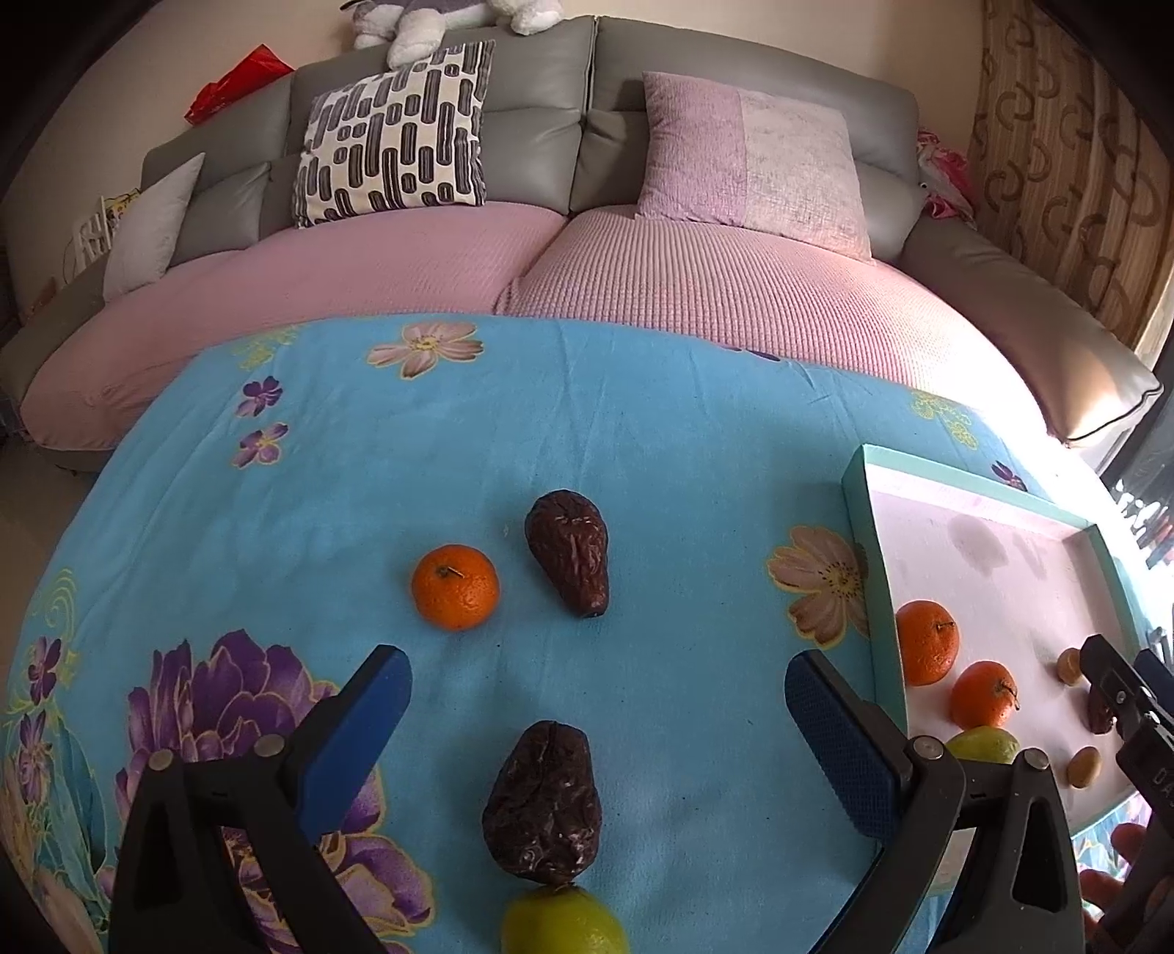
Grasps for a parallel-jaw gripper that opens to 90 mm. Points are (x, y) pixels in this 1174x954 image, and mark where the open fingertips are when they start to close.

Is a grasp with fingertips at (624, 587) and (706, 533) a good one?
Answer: No

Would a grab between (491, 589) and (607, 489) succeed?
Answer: No

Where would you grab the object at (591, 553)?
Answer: [[515, 572], [619, 531]]

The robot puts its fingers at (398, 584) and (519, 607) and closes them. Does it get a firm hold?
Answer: Yes

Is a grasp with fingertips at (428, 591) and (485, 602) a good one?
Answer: No

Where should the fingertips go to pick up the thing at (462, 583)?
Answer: [[415, 561], [506, 625]]

